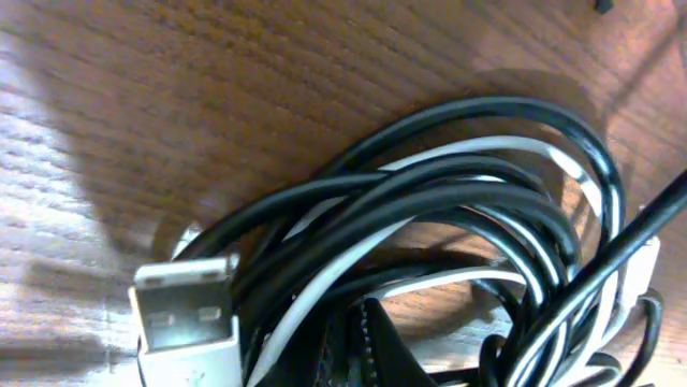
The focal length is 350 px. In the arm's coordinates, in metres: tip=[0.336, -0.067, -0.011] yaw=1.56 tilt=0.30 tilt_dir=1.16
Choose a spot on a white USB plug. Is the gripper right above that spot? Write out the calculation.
White USB plug: pixel (189, 312)
Spot straight below the gripper: (342, 317)
Offset right in the image ≈ -0.029 m
Offset up in the image ≈ 0.037 m
Image right, in the arm's axes = (cos(yaw), sin(yaw)) = (cos(1.56), sin(1.56)) = (0.011, 1.000)
Image up, in the arm's axes = (-sin(yaw), cos(yaw)) = (-1.000, 0.011)
Move = offset right * image right + offset up * image up = -0.029 * (0.011, 1.000) + 0.037 * (-1.000, 0.011) = (-0.037, -0.029) m
Target = tip + move = (0.336, -0.067) + (-0.037, -0.029) = (0.299, -0.096) m
Length of the move = sqrt((-0.037)^2 + (-0.029)^2) = 0.047 m
Lined up (within 0.02 m)? 0.047 >= 0.02, so no
